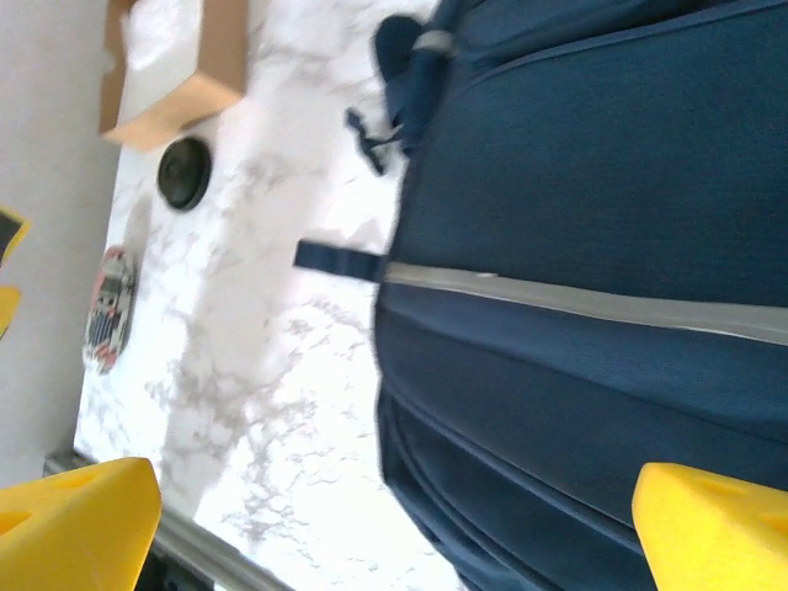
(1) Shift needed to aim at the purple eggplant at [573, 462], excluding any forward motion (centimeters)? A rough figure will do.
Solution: I don't see the purple eggplant anywhere in the frame.
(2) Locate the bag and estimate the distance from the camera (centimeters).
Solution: [591, 185], 18cm
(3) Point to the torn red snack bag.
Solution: The camera can't see the torn red snack bag from here.
